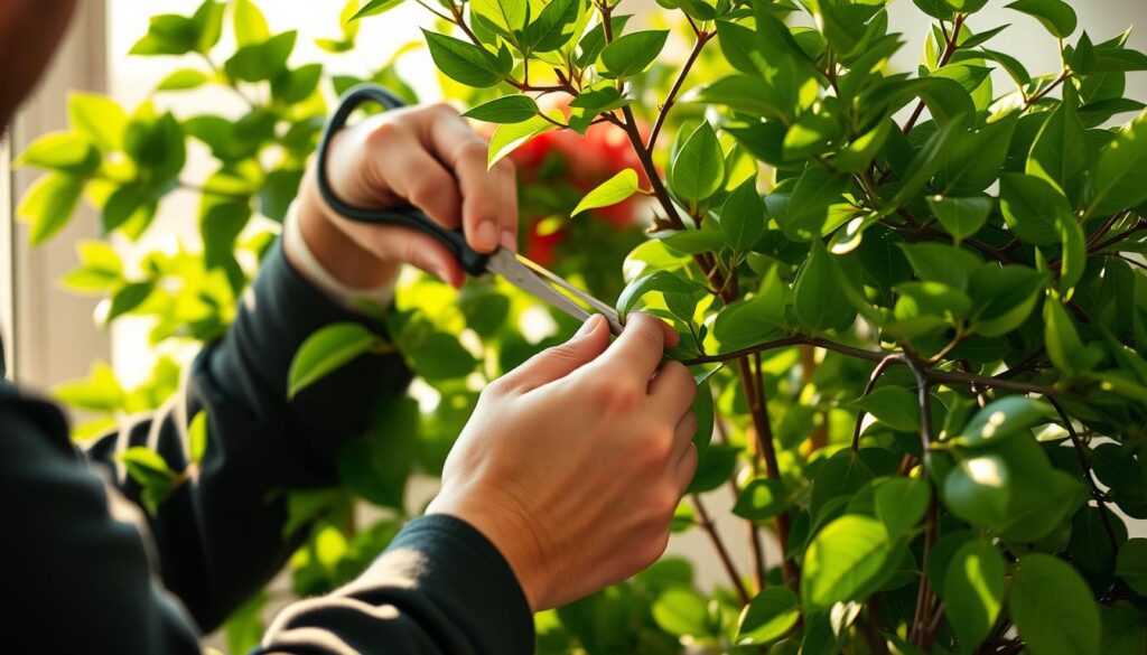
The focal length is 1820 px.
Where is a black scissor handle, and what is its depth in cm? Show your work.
Position in the image: (391, 215)
Endpoints: (334, 113), (472, 274)
Span in the image = √((472 - 334)² + (274 - 113)²) = 212 px
Actual span ≈ 10.7 cm
Distance = focal length · actual span / span in the image = 1820 · 10.7 / 212 = 91.9 cm
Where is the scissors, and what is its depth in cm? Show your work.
Position in the image: (453, 237)
Endpoints: (323, 134), (618, 334)
Span in the image = √((618 - 323)² + (334 - 134)²) = 356 px
Actual span ≈ 16.4 cm
Distance = focal length · actual span / span in the image = 1820 · 16.4 / 356 = 83.8 cm
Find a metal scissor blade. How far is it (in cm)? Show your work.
Position in the image: (546, 287)
Endpoints: (490, 255), (621, 325)
Span in the image = √((621 - 490)² + (325 - 255)²) = 149 px
Actual span ≈ 6.3 cm
Distance = focal length · actual span / span in the image = 1820 · 6.3 / 149 = 77.0 cm
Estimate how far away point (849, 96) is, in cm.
58.3
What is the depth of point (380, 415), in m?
0.980
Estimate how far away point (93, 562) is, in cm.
62.4
